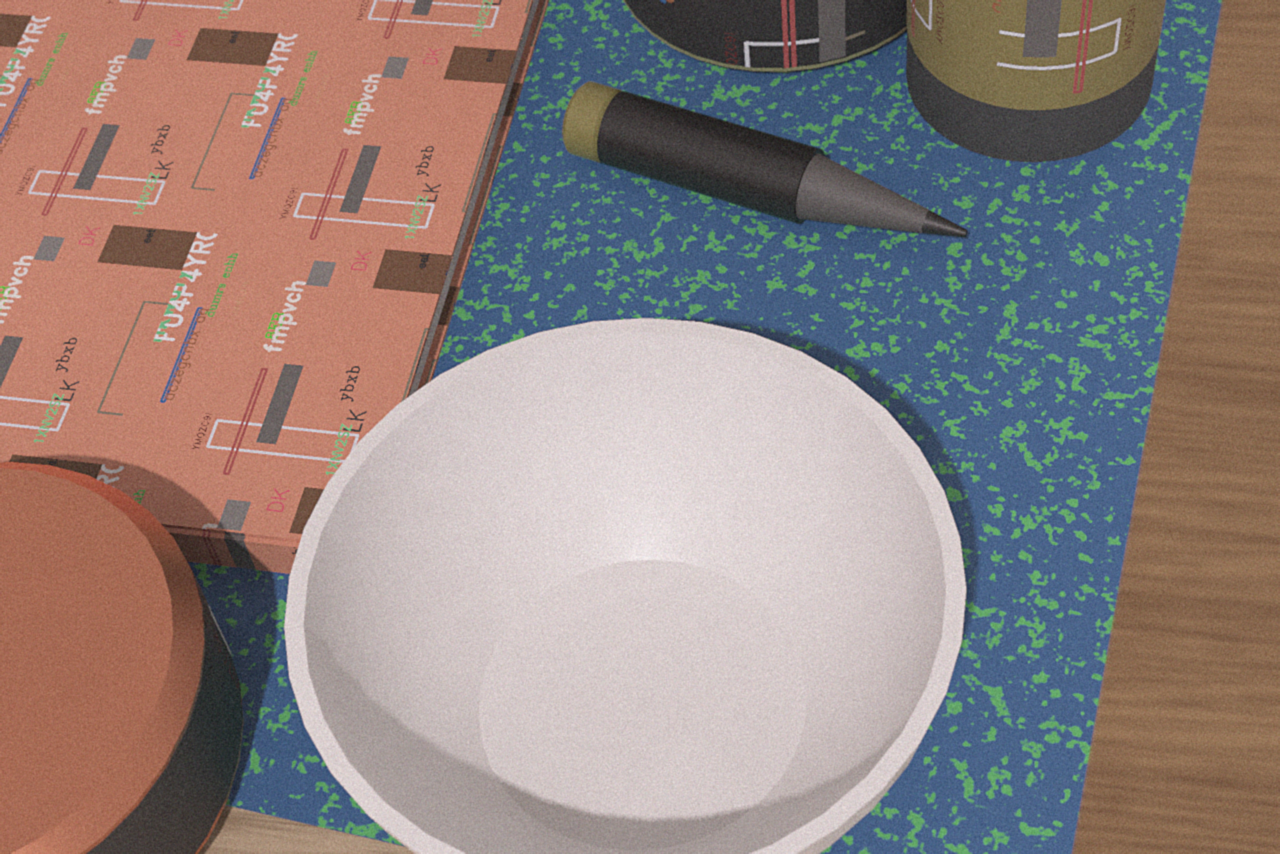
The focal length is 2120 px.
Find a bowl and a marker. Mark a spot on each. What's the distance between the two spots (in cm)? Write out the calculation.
Bowl: at (626, 600), depth ~ 37.2 cm
Marker: at (733, 163), depth ~ 41.8 cm
Offset in the image plane ~ 8.5 cm
Depth offset = 41.8 - 37.2 = 4.6 cm
Straight-line distance = sqrt(offset in the image plane**2 + depth offset**2) = sqrt(8.5**2 + 4.6**2) = 9.7 cm
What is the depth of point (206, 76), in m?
0.450
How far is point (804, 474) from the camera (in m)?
0.362
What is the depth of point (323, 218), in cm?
42.3
